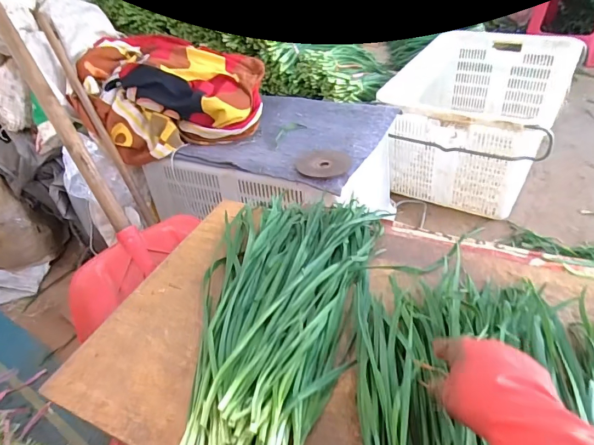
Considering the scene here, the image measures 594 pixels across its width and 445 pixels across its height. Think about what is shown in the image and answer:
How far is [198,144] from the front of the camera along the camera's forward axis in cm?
110.2

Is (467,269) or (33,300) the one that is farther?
(33,300)

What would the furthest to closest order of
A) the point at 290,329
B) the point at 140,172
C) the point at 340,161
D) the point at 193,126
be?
1. the point at 140,172
2. the point at 193,126
3. the point at 340,161
4. the point at 290,329

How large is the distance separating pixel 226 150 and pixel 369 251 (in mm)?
526

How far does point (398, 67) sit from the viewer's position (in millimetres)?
1478

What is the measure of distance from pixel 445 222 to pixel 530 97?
67.8 centimetres

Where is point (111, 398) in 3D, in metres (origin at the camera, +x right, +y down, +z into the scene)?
(-0.238, 0.226, 0.528)

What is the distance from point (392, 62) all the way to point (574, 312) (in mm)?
1160

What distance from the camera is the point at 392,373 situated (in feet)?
1.54

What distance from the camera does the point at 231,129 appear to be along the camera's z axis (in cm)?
106.0

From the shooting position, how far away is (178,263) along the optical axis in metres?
0.71

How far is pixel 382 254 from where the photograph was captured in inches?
26.42

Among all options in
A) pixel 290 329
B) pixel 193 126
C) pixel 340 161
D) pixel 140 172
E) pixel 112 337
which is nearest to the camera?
pixel 290 329

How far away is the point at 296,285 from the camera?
1.893ft

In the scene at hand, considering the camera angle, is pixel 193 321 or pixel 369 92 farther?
pixel 369 92

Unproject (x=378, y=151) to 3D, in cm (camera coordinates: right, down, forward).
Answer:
(22.5, -19.5, 112.9)

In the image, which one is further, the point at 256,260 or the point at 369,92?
the point at 369,92

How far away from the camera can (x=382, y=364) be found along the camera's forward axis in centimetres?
47.8

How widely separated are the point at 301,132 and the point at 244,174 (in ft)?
0.70

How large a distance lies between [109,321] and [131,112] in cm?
65.8

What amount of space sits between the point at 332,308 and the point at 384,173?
72.3 centimetres

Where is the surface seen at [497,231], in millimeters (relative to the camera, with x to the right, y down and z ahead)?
(608, 27, 1244)

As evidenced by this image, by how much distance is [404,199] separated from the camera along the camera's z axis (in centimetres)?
135.8
